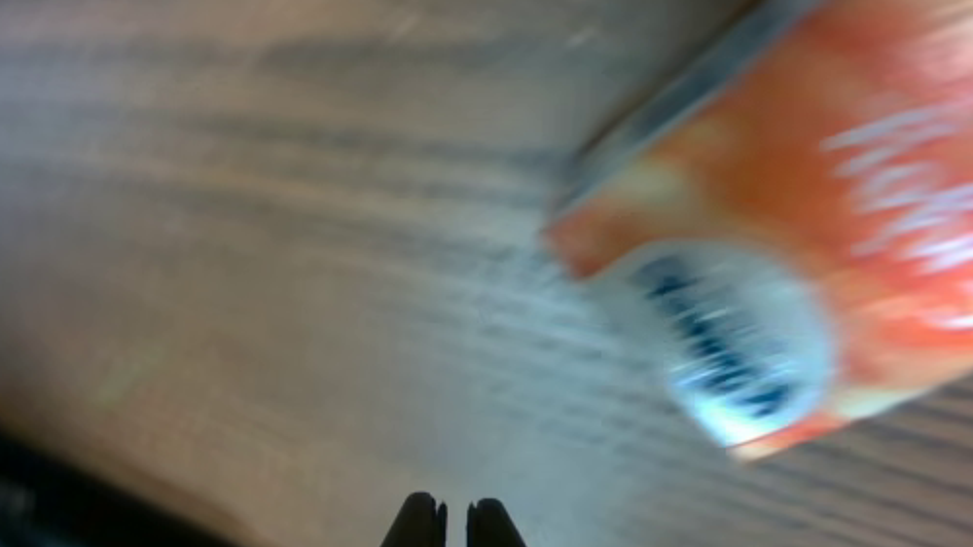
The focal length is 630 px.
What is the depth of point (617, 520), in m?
0.161
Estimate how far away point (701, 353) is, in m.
0.095
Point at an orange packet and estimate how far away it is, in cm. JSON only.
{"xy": [824, 228], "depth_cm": 8.1}
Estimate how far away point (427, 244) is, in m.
0.139
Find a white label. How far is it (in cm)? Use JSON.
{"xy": [717, 308], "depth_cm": 9.1}
